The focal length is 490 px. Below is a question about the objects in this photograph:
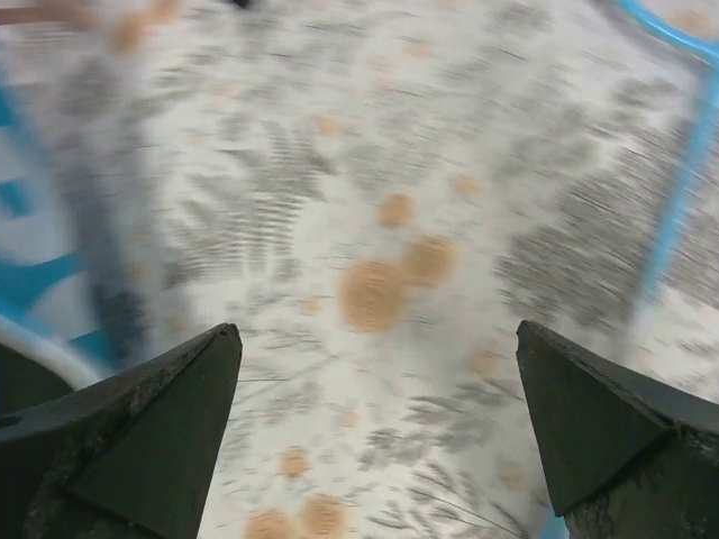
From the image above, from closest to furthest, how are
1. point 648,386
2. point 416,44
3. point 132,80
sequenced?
point 648,386
point 416,44
point 132,80

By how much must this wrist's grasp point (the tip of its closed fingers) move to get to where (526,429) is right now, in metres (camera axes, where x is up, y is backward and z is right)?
(-0.067, -0.111, 0.086)

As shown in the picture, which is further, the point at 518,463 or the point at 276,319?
the point at 276,319

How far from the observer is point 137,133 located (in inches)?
15.53

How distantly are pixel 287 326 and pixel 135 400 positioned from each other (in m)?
0.23

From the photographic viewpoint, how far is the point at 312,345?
0.31 metres

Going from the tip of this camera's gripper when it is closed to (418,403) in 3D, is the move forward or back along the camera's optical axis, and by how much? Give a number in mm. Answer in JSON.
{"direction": "forward", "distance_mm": 135}

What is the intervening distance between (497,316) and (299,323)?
12.7 centimetres

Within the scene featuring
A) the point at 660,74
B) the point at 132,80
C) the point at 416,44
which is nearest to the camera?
the point at 660,74

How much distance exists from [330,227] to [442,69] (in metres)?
0.12

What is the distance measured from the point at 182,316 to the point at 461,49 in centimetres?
26.2

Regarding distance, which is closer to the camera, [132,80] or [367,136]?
[367,136]

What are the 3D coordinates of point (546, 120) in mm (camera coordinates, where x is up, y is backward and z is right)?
(86, -275, 108)

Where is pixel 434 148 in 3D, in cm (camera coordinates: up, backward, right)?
(7.4, -29.9, 4.6)

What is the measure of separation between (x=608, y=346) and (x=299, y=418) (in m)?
0.19

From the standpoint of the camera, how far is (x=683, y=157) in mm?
246

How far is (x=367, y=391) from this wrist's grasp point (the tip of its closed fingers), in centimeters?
15.7

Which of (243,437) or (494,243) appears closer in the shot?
(494,243)

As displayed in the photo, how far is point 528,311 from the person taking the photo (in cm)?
26.7

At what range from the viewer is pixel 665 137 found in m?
0.25

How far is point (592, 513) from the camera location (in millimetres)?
95

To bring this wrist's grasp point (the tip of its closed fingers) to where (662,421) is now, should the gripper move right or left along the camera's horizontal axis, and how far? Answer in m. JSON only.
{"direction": "right", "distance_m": 0.041}

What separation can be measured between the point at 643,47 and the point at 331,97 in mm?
188

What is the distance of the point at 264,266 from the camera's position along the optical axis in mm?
335

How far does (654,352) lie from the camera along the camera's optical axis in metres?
0.24

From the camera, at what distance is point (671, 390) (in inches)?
3.46

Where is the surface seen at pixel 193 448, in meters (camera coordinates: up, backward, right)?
(-0.042, -0.115, -0.039)
